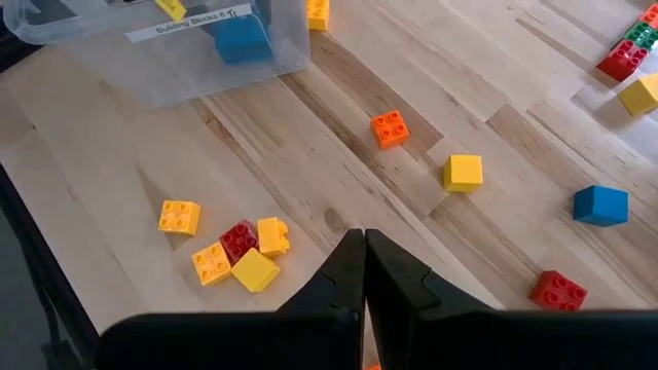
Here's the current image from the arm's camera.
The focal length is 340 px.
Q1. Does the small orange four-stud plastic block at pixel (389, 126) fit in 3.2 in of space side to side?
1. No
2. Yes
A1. 2

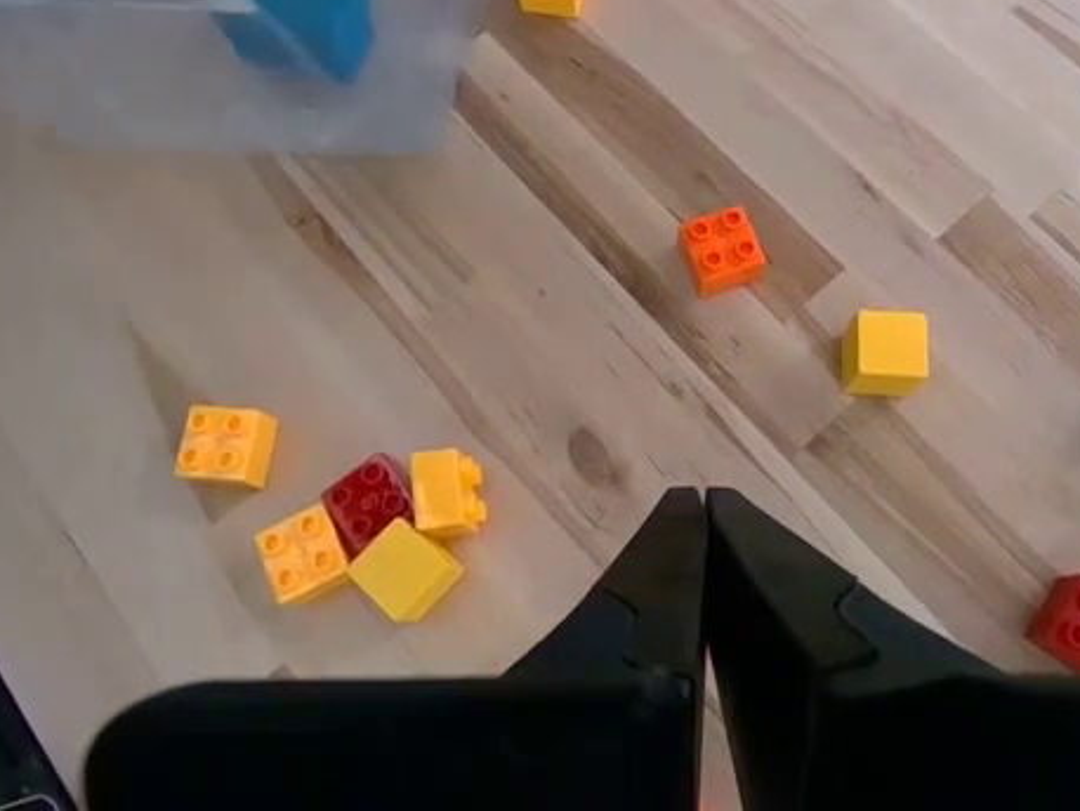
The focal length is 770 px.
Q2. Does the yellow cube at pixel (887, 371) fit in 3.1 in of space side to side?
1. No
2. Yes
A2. 2

